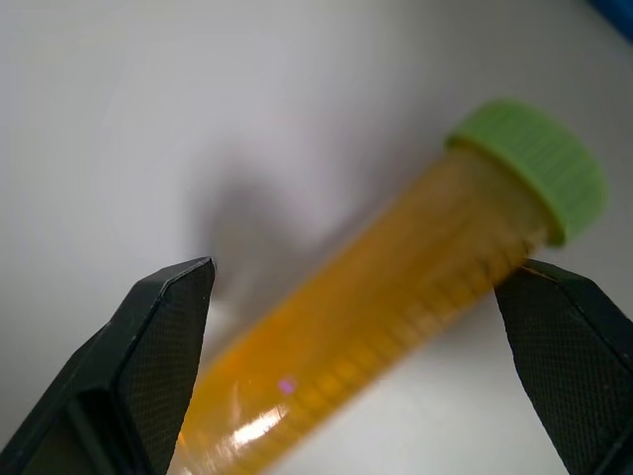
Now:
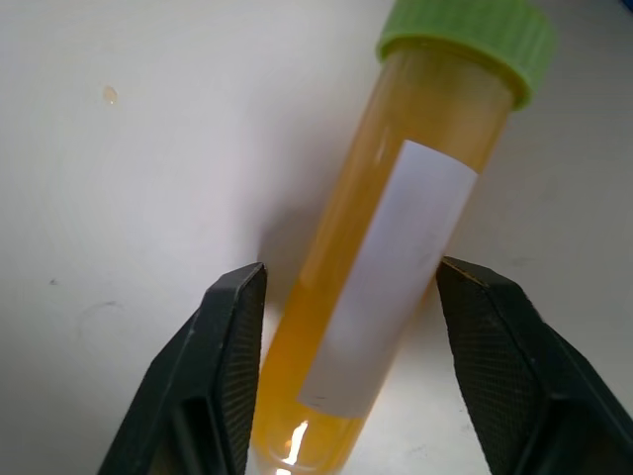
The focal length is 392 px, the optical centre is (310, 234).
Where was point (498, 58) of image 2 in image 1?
moved
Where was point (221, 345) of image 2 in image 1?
on the gripper
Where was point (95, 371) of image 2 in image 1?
out of view
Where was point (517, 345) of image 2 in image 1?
on the gripper
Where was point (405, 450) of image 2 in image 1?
out of view
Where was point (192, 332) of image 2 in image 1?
on the gripper
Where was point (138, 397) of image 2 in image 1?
on the gripper
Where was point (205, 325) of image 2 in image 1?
on the gripper
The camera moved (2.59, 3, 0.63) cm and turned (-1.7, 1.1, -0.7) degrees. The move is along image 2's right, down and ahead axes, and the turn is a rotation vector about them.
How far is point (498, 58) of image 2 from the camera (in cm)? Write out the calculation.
Same point in image 1: it moved, so can't triangulate
Depth by eye ≈ 6.8 cm
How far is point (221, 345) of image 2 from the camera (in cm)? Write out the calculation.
Same point in image 1: it moves with the camera, so can't triangulate
Depth by eye ≈ 6.4 cm
